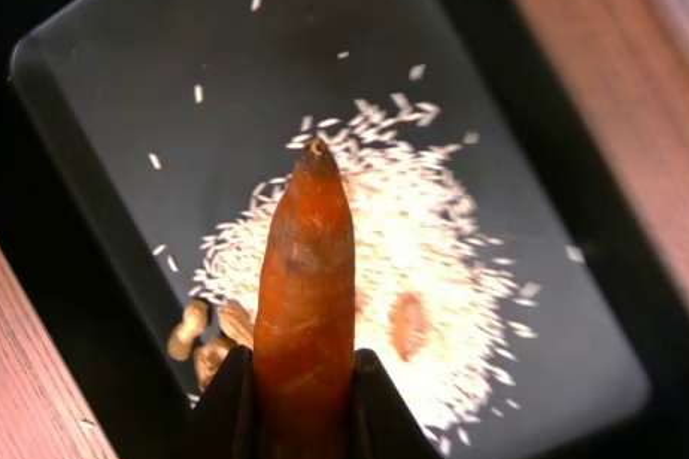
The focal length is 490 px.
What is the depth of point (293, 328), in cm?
8.1
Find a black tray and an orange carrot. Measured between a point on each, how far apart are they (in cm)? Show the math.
Black tray: pixel (81, 267), depth ~ 19.8 cm
Orange carrot: pixel (306, 291), depth ~ 8.2 cm
Offset in the image plane ~ 9.2 cm
Depth offset = 19.8 - 8.2 = 11.6 cm
Total distance = sqrt(offset in the image plane**2 + depth offset**2) = sqrt(9.2**2 + 11.6**2) = 14.8 cm
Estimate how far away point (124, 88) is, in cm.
19.9
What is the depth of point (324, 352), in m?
0.081
